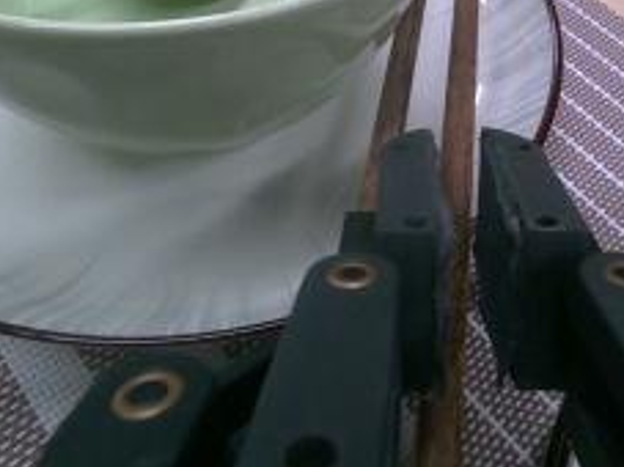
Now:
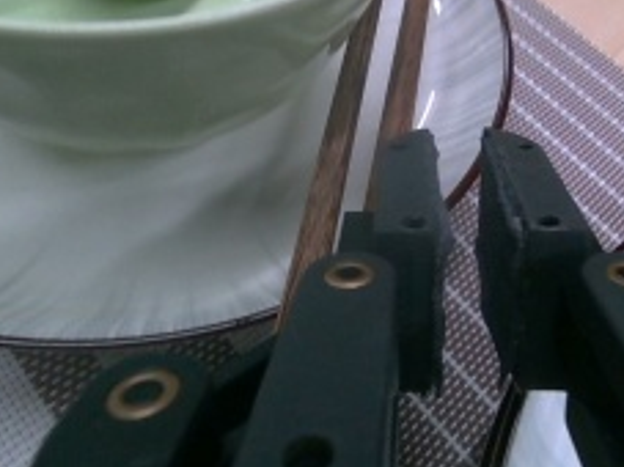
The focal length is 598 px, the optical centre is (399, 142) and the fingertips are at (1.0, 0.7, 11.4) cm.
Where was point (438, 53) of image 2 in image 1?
[486, 46]
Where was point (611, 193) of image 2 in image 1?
out of view
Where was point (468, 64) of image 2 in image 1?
[516, 56]
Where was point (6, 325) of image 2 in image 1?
[70, 323]
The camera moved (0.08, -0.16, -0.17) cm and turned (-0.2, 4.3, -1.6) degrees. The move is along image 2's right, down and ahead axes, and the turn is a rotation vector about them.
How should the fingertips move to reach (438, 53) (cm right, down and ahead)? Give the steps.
In image 1: (486, 46)
Lens distortion: small
With the camera's turn undone = (486, 46) rotated by (0.2, -4.3, 1.6) degrees = (443, 46)
Parallax in y = 46 − 53 = -7 px, too small to triangulate
Depth by eye ≈ 17.5 cm
Right of the camera = (x − centre x) × depth ÷ focal length = (438 − 399) × 17.5 ÷ 598 = 1.1 cm
Down from the camera = (y − centre y) × depth ÷ focal length = (53 − 142) × 17.5 ÷ 598 = -2.6 cm
From the fingertips = (right, down, depth) − fingertips = (1.1, -2.6, 17.5) − (1.0, 0.7, 11.4) = (0.1, -3.3, 6.1) cm
Would closing now pinch that exact spot? no
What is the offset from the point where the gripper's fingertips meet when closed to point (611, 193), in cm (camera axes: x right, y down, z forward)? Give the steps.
In image 1: out of view, so can't triangulate
Depth by eye ≈ 18.3 cm
Right of the camera = (x − centre x) × depth ÷ focal length = (611 − 399) × 18.3 ÷ 598 = 6.5 cm
Down from the camera = (y − centre y) × depth ÷ focal length = (193 − 142) × 18.3 ÷ 598 = 1.6 cm
From the fingertips = (right, down, depth) − fingertips = (6.5, 1.6, 18.3) − (1.0, 0.7, 11.4) = (5.5, 0.9, 6.9) cm
Would closing now pinch that exact spot? no
